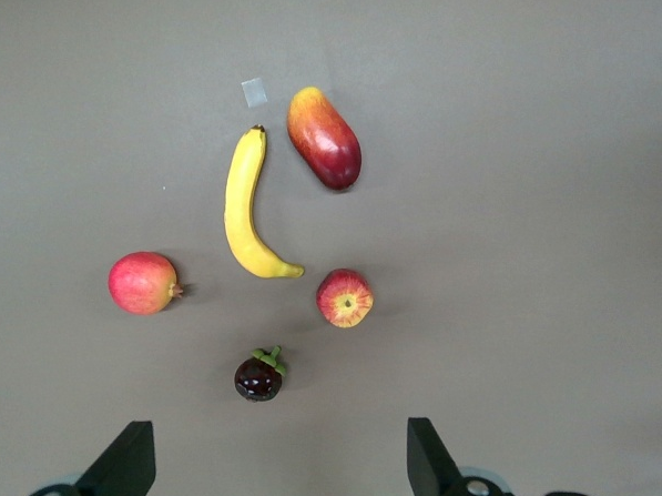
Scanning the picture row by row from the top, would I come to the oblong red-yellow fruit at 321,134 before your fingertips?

Yes

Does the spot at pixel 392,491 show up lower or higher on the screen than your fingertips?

Lower

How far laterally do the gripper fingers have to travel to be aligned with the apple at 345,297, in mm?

Right 51 mm

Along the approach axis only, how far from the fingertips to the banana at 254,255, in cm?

~37.0 cm

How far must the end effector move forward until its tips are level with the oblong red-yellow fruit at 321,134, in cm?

~33.1 cm

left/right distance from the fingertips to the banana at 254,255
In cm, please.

Left 5.9 cm

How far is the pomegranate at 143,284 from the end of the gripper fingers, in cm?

~38.4 cm

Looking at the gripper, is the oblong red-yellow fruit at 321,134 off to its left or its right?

Right

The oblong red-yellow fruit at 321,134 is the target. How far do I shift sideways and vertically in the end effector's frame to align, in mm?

Right 21 mm and up 181 mm

